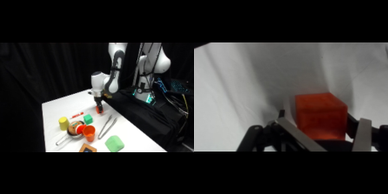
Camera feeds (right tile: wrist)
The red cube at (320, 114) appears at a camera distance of 11.3 centimeters.
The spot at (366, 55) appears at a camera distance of 15.0 centimeters.
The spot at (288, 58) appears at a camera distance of 14.8 centimeters.
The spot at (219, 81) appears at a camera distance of 15.4 centimeters.
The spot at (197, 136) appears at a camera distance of 17.7 centimeters.
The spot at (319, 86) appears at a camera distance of 15.9 centimeters.
